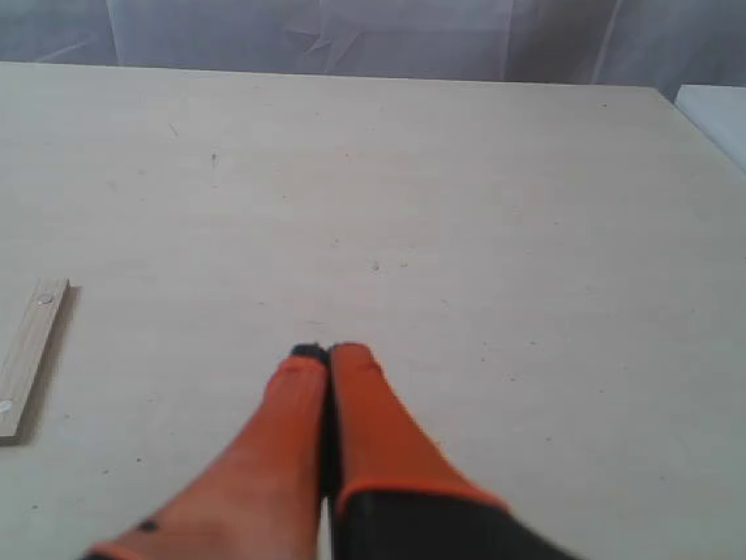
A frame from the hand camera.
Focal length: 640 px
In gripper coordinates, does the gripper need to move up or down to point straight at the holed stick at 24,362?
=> down
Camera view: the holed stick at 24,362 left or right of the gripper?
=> left
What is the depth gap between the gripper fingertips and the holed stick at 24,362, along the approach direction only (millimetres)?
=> approx. 195 millimetres
